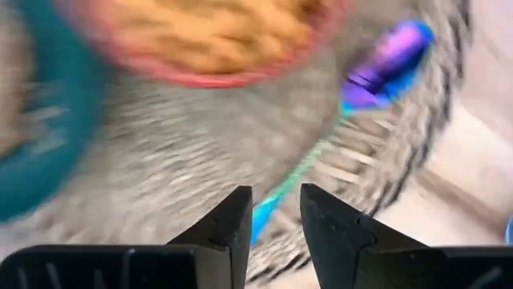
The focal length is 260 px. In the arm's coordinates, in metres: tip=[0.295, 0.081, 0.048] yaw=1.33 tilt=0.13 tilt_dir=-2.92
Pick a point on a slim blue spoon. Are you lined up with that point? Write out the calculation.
Slim blue spoon: pixel (352, 88)
Going straight down, the gripper lands at: (277, 155)
Error right in the image: about 0.042 m
Error up in the image: about 0.041 m
Image right, in the arm's axes = (cos(yaw), sin(yaw)) = (cos(1.33), sin(1.33)) = (0.238, 0.971)
Image up, in the arm's axes = (-sin(yaw), cos(yaw)) = (-0.971, 0.238)
Move = error right * image right + error up * image up = 0.042 * (0.238, 0.971) + 0.041 * (-0.971, 0.238) = (-0.030, 0.051) m
Target = tip + move = (0.295, 0.081) + (-0.030, 0.051) = (0.265, 0.132) m
Length of the move = sqrt((-0.030)^2 + 0.051^2) = 0.059 m
Lined up (within 0.02 m)? 0.059 >= 0.02, so no
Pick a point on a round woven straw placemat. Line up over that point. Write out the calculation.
Round woven straw placemat: pixel (160, 152)
Going straight down, the gripper lands at: (277, 155)
Error right in the image: about -0.073 m
Error up in the image: about 0.001 m
Image right, in the arm's axes = (cos(yaw), sin(yaw)) = (cos(1.33), sin(1.33)) = (0.238, 0.971)
Image up, in the arm's axes = (-sin(yaw), cos(yaw)) = (-0.971, 0.238)
Move = error right * image right + error up * image up = -0.073 * (0.238, 0.971) + 0.001 * (-0.971, 0.238) = (-0.018, -0.071) m
Target = tip + move = (0.295, 0.081) + (-0.018, -0.071) = (0.277, 0.010) m
Length of the move = sqrt((-0.018)^2 + (-0.071)^2) = 0.073 m
Lined up before moving (within 0.02 m)? 0.073 >= 0.02, so no
